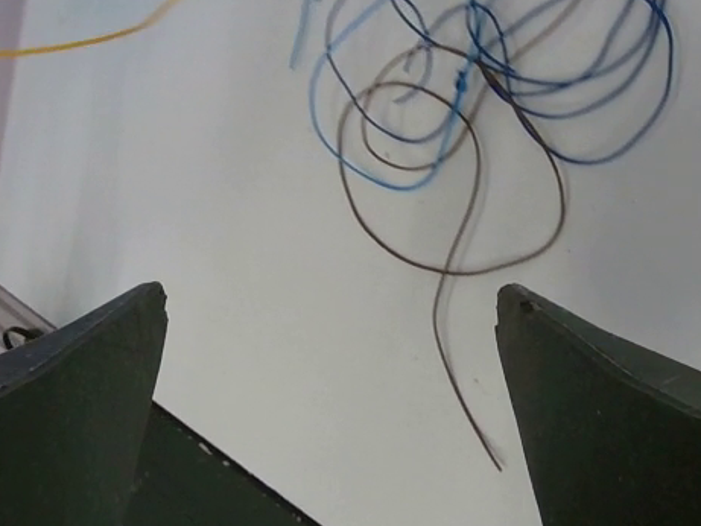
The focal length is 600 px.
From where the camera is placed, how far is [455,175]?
1.112 ft

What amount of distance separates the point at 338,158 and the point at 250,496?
0.825 feet

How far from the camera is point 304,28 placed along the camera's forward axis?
41.1 centimetres

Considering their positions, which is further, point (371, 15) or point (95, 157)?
point (95, 157)

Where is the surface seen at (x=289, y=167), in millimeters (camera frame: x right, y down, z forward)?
(-43, -67, 418)

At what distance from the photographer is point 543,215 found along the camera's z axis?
0.31 m

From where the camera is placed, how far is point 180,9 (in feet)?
1.64

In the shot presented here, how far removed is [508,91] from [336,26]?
0.458 ft

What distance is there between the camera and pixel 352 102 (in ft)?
1.26

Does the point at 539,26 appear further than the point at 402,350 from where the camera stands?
No

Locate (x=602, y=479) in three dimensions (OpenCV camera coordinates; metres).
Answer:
(0.039, 0.033, 0.094)

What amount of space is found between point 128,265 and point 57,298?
0.14 metres

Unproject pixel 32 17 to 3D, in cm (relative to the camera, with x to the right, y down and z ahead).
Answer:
(-38.0, -29.3, 67.8)

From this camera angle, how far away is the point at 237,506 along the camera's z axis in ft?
1.46

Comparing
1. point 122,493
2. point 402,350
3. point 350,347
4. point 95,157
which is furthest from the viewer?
point 95,157

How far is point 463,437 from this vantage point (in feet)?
1.11

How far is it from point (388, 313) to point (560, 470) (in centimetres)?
25.7

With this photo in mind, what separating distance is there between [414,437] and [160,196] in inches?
11.92

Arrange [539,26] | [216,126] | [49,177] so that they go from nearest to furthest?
1. [539,26]
2. [216,126]
3. [49,177]

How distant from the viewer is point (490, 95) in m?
0.33

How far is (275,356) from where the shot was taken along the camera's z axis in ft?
1.40

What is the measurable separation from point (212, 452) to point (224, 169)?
0.22 meters

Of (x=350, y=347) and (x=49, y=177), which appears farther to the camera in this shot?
(x=49, y=177)
